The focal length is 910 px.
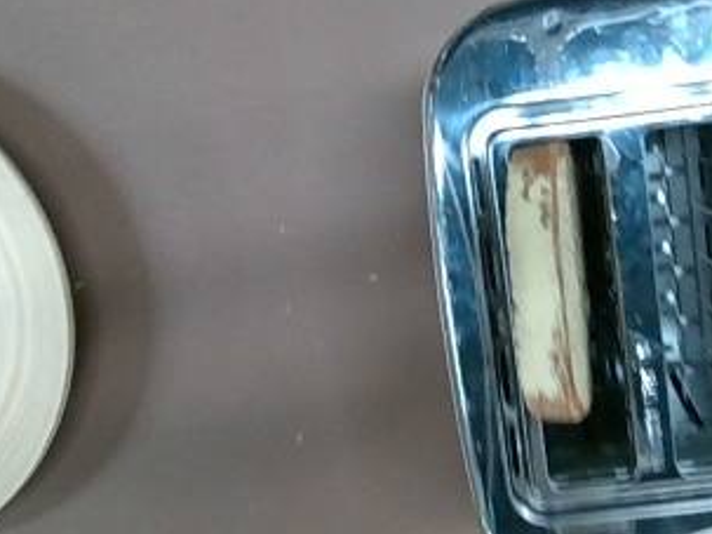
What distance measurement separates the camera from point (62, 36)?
56.0 cm

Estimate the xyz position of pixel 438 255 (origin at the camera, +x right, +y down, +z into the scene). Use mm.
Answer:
(33, -5, 359)

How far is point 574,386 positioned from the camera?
1.056 ft

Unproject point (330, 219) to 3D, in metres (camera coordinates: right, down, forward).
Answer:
(-0.013, -0.028, 0.544)

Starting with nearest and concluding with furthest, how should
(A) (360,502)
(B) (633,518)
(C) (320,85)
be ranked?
(B) (633,518) → (C) (320,85) → (A) (360,502)

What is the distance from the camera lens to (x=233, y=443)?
578 millimetres

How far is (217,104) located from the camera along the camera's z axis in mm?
548

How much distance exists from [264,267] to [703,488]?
0.977 feet

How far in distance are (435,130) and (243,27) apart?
229mm

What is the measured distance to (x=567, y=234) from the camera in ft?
1.080

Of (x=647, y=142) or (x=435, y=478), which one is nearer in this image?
(x=647, y=142)

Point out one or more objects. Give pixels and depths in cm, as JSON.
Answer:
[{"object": "toast", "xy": [548, 309], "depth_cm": 32.5}]

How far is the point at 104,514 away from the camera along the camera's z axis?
602mm

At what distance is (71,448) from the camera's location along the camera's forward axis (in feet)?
1.968

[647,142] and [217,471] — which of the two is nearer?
[647,142]

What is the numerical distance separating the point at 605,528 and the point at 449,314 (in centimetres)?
10.6

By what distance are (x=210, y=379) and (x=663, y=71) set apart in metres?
0.351

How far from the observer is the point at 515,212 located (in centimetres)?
33.2
